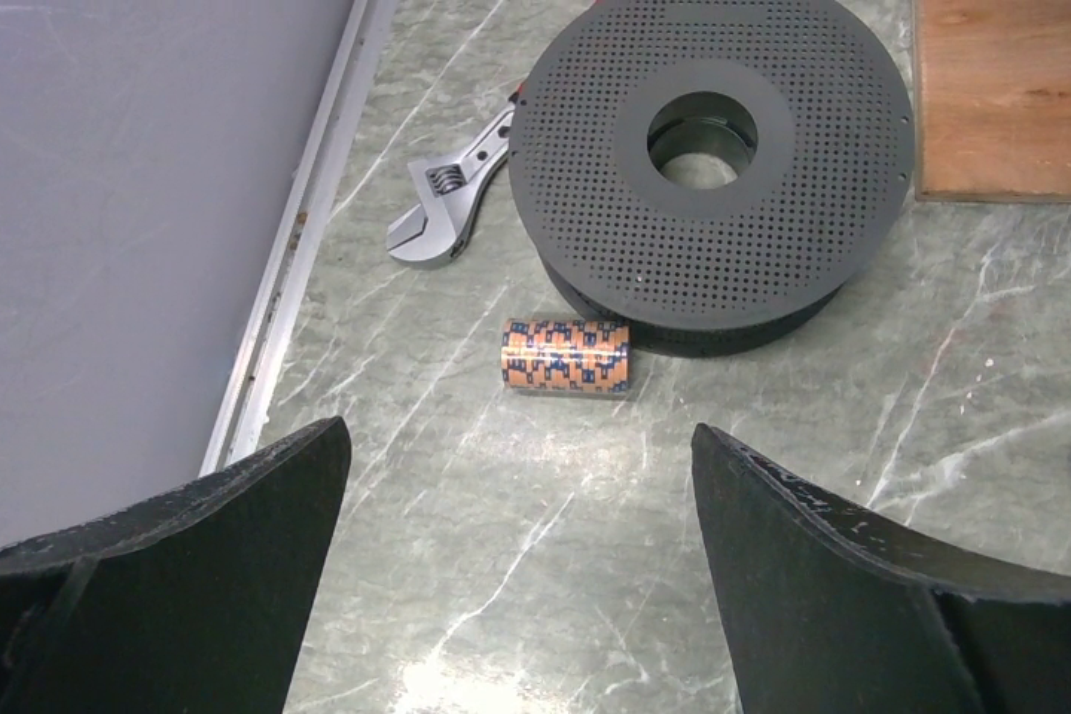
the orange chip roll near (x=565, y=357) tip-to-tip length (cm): 6.8
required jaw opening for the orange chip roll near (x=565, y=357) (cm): 3.8
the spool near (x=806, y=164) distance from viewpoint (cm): 31.1
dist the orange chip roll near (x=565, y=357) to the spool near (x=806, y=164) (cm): 15.2
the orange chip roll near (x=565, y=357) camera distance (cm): 33.9
